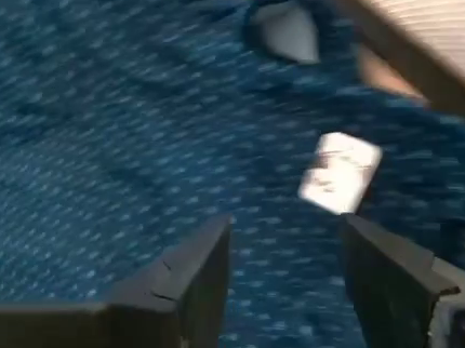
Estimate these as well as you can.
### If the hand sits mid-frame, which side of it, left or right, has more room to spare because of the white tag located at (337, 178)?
Left

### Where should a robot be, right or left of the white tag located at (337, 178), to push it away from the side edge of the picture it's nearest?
Right

